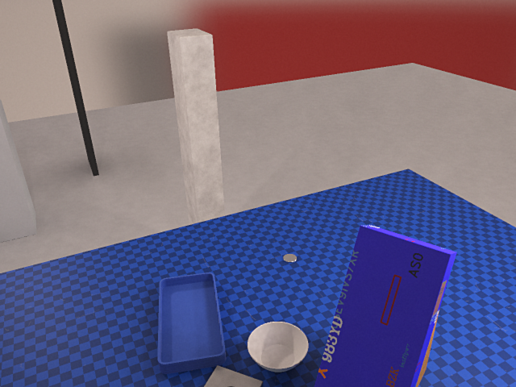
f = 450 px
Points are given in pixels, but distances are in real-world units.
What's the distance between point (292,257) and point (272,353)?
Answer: About 0.22 m.
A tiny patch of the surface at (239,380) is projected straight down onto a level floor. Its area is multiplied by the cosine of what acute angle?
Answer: About 0 deg.
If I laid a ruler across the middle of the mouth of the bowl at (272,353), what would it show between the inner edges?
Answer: About 0.08 m.
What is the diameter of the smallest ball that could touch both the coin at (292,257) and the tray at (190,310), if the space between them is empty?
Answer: About 0.13 m.
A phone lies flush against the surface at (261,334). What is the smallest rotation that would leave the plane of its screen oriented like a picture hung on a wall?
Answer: About 31 deg.
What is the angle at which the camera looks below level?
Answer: About 29 deg.
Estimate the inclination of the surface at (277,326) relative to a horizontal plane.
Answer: About 63 deg.
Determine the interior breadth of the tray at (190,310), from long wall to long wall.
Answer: About 0.08 m.
